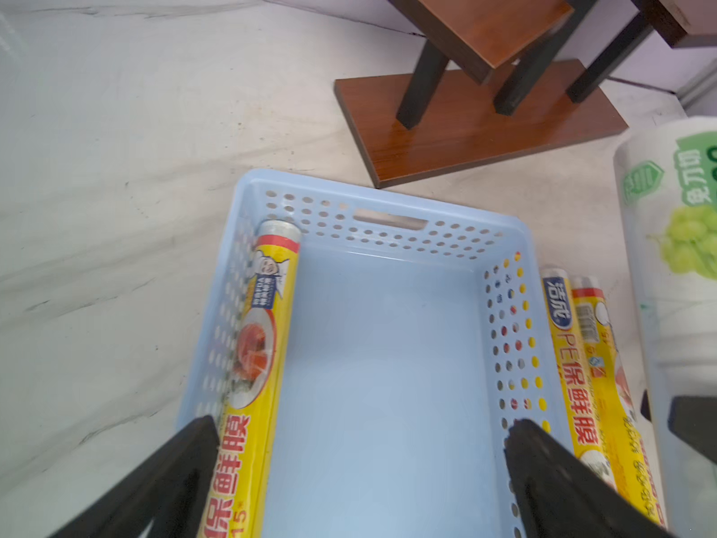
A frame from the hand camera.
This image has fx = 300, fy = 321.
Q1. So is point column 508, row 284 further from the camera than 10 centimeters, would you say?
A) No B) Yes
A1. B

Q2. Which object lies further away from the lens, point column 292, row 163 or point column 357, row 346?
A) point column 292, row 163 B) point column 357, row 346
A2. A

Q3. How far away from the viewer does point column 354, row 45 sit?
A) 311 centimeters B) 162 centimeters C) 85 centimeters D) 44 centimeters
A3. D

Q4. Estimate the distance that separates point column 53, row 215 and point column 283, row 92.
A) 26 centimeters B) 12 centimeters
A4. A

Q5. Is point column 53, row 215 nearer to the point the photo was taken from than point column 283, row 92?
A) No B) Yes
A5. B

